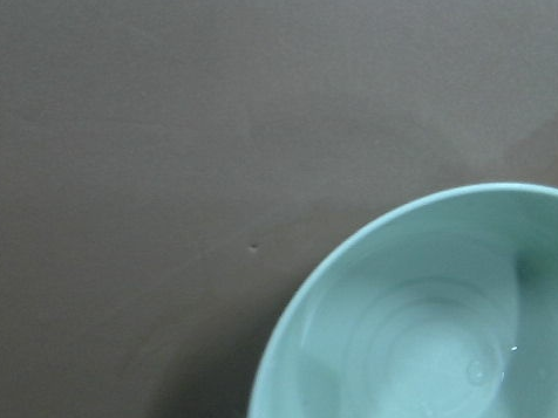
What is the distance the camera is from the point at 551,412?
0.173m

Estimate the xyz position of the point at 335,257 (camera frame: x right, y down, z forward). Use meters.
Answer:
(0.017, 0.014, 0.164)

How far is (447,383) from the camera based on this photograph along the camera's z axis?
0.174m

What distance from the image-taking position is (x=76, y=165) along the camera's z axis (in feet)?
0.532

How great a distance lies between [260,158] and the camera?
0.167 m

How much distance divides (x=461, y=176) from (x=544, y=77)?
41 millimetres

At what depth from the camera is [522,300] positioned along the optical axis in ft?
0.569

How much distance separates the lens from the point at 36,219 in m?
0.162

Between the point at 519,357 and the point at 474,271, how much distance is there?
1.24 inches

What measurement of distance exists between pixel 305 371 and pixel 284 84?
0.087 metres

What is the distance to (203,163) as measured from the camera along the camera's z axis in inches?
6.51

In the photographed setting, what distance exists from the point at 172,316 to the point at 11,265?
5.0cm

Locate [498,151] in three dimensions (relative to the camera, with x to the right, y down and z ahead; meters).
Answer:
(0.070, -0.018, 0.173)

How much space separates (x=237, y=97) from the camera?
0.165 metres

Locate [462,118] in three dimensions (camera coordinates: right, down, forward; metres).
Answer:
(0.058, -0.028, 0.171)

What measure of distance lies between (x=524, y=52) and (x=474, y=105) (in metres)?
0.024

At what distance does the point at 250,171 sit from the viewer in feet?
0.547

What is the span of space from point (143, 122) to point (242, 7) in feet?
0.150
